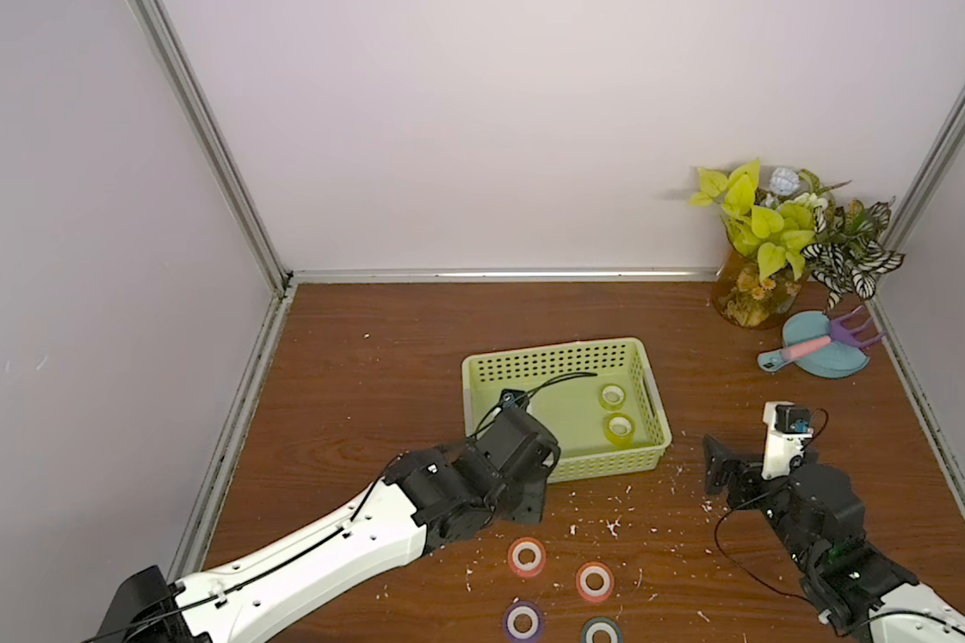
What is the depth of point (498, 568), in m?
0.874
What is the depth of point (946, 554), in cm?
89.0
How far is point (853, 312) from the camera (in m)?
1.166
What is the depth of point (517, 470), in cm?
60.9
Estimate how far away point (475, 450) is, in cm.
60.7
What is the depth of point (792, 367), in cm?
107.7
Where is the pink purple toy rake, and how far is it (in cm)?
(838, 334), 113.3 cm
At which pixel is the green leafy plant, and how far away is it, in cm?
(836, 248), 91.3 cm
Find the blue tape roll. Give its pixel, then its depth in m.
(602, 637), 0.812 m
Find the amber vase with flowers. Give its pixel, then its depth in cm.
(750, 299), 110.4 cm
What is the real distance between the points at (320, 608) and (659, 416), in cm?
57.1
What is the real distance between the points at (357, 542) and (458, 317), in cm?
71.1
